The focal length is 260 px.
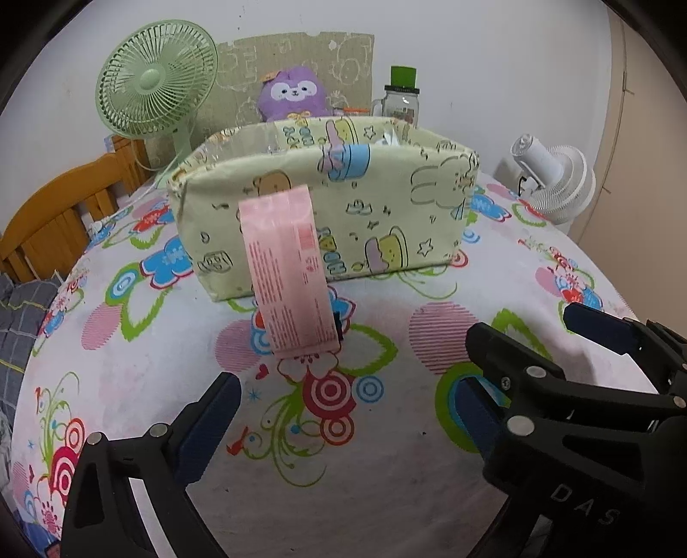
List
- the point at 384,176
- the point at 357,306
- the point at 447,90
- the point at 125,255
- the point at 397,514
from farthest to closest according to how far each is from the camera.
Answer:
the point at 447,90
the point at 125,255
the point at 357,306
the point at 384,176
the point at 397,514

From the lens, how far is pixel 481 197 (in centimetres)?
32.1

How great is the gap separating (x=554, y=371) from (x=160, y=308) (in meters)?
0.242

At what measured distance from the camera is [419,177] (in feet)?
0.459

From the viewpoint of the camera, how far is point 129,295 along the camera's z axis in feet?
0.599

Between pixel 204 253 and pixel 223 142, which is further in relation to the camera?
pixel 223 142

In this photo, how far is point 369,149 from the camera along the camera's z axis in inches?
4.86

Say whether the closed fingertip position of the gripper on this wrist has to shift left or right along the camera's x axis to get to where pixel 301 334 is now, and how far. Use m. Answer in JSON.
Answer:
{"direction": "left", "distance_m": 0.025}

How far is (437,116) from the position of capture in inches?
21.45

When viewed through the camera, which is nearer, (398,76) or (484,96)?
(398,76)

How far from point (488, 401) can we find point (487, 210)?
29.6 cm

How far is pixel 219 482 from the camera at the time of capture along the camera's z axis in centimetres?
9.7

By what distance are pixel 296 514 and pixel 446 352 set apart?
12.4 cm

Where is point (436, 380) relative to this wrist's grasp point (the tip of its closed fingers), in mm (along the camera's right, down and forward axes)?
(52, 11, 9)

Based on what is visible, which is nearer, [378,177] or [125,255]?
[378,177]

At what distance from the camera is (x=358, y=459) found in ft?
0.364

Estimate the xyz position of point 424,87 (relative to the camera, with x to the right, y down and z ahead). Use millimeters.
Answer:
(194, -532, 481)

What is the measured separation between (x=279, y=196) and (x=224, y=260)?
2.09 inches

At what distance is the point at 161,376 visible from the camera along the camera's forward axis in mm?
135

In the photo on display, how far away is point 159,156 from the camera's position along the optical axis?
0.450 m

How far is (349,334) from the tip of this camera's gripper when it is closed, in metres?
0.034

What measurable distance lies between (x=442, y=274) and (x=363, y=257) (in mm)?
71

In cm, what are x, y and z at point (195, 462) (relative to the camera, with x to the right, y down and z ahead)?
(-4.9, 5.3, 6.3)

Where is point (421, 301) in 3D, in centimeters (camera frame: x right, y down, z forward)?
(5.3, 0.1, 18.0)

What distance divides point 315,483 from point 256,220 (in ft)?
0.438

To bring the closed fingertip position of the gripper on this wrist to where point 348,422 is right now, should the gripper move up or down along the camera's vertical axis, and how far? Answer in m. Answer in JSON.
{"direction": "down", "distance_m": 0.027}

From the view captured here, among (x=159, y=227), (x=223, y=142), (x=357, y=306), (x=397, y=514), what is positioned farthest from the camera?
(x=159, y=227)
